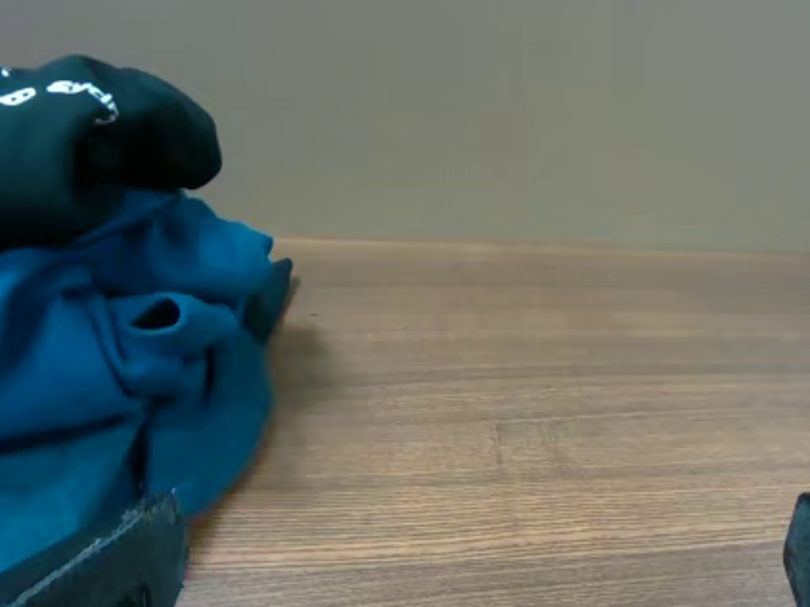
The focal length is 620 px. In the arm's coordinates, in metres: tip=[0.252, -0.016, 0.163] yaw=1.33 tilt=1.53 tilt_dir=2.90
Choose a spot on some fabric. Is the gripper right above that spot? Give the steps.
Fabric: at (16, 148)
Where the gripper would land: below the image
Offset right in the image: about -0.184 m
Offset up in the image: about 0.168 m
Image right, in the arm's axes = (cos(yaw), sin(yaw)) = (cos(1.33), sin(1.33)) = (0.238, 0.971)
Image up, in the arm's axes = (-sin(yaw), cos(yaw)) = (-0.971, 0.238)
Move = offset right * image right + offset up * image up = -0.184 * (0.238, 0.971) + 0.168 * (-0.971, 0.238) = (-0.207, -0.139) m
Target = tip + move = (0.252, -0.016) + (-0.207, -0.139) = (0.045, -0.155) m
Distance to move = sqrt((-0.207)^2 + (-0.139)^2) = 0.249 m
Lined up (within 0.02 m)? 0.249 >= 0.02, so no
